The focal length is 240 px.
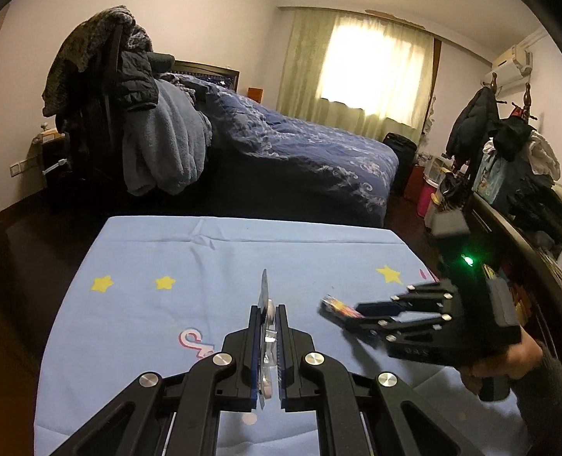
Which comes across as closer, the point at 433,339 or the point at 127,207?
the point at 433,339

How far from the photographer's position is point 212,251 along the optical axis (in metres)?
0.305

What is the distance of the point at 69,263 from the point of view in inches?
31.05

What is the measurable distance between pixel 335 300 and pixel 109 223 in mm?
351

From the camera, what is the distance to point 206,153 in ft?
2.605

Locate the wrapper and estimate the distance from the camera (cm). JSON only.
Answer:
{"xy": [338, 307], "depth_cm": 24.7}

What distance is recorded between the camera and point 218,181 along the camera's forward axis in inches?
34.37

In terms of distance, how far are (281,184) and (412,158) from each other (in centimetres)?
252.2

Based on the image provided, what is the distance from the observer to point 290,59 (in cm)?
293.0

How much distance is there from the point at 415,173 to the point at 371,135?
0.773 m

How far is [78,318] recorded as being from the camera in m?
0.159

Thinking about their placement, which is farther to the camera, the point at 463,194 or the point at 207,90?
the point at 463,194

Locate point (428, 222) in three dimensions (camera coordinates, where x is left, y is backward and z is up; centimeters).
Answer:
(-148.7, -206.0, 8.8)

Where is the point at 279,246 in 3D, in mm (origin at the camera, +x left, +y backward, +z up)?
(2, -348, -28)

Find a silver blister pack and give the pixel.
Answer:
(266, 295)

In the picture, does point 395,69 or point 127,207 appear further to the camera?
point 395,69

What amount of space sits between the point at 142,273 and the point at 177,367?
129mm

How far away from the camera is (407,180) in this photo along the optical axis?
2.654 metres

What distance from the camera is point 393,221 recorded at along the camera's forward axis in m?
1.989
